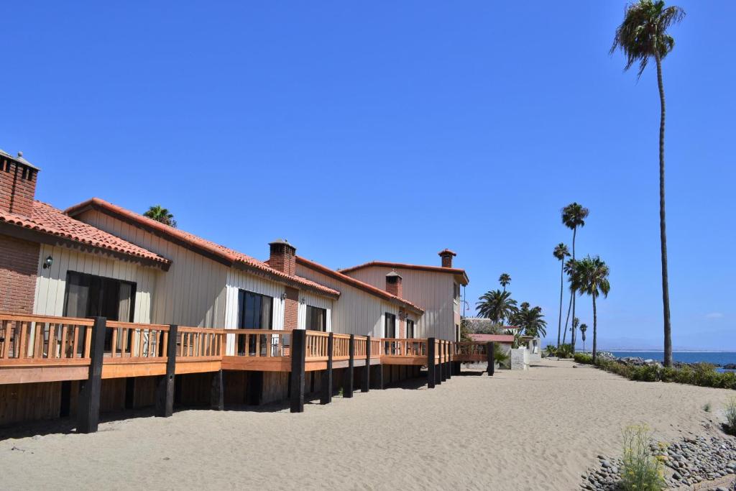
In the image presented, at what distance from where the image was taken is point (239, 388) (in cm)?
1670

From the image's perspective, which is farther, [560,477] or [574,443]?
[574,443]

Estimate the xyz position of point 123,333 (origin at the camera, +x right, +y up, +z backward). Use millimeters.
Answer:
(-5116, -1848, -12531)

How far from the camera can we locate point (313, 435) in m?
12.4

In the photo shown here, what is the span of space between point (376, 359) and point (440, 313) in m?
13.6

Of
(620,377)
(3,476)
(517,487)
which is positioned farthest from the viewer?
(620,377)

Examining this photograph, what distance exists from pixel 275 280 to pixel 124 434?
8.32m

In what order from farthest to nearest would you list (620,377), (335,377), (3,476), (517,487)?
(620,377) > (335,377) > (517,487) > (3,476)

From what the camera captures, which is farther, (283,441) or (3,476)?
(283,441)

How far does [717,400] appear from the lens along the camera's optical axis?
73.6 ft

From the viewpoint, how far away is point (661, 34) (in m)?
33.4

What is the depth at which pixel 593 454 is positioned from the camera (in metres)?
12.5

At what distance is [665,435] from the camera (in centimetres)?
1566

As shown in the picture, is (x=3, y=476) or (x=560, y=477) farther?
(x=560, y=477)

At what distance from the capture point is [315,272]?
2602 cm

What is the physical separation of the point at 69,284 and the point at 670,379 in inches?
1127

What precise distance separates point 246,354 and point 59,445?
19.0ft

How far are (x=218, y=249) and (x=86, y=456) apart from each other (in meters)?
8.43

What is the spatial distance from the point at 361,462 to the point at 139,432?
4452mm

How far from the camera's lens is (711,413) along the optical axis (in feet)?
63.4

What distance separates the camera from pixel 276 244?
21078 millimetres

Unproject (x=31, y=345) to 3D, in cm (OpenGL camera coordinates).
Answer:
(-656, -195, -1170)

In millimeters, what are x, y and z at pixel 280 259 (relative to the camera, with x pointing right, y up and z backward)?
(-3059, -504, -21000)
